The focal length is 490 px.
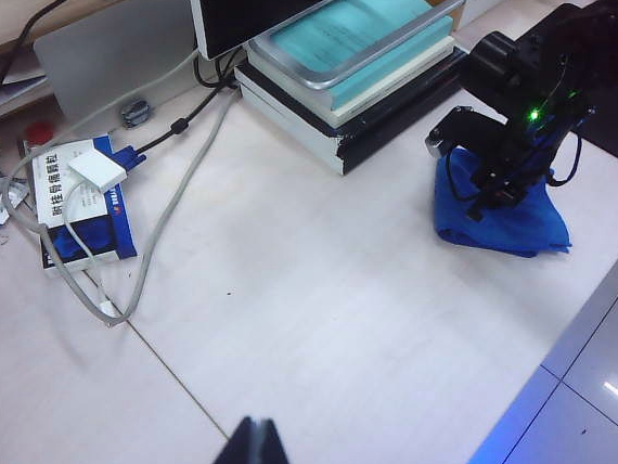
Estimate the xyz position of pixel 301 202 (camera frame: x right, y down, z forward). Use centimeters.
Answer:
(-0.9, -3.9, 64.2)

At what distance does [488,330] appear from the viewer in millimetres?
548

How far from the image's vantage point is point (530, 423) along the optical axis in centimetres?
126.8

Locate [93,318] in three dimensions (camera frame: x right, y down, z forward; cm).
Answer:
(-23.5, 9.4, 53.9)

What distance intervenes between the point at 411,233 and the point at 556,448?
950 millimetres

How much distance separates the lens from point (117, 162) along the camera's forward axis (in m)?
0.624

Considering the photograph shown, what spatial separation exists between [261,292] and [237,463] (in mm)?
486

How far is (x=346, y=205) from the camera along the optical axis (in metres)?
0.642

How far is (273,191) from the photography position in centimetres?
65.1

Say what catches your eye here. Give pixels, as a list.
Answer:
- rag (497, 211)

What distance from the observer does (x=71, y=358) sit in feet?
1.681

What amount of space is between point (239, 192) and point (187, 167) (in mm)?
84

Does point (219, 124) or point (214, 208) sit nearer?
point (214, 208)

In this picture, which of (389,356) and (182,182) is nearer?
(389,356)

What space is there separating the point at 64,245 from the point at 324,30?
442 millimetres

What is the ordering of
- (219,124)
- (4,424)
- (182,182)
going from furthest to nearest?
1. (219,124)
2. (182,182)
3. (4,424)

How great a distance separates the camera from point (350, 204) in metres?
0.643

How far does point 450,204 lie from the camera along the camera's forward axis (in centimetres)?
60.6
